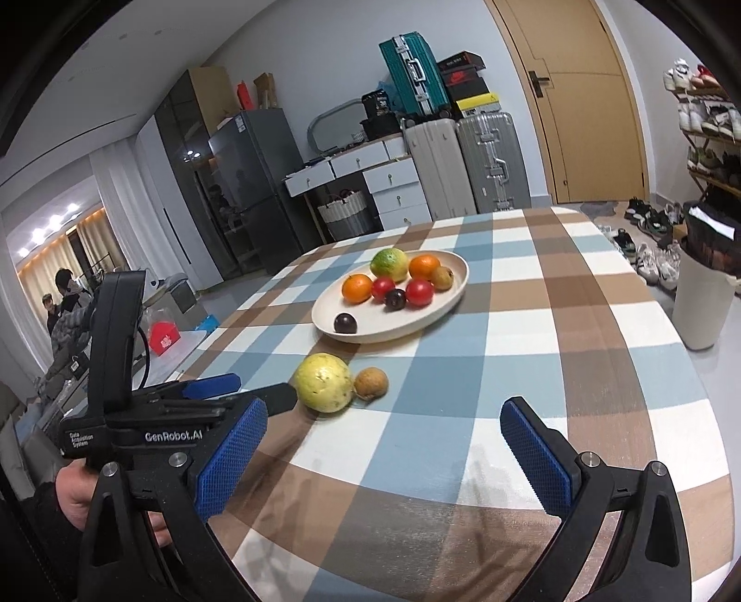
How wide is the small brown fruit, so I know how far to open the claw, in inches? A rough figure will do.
1
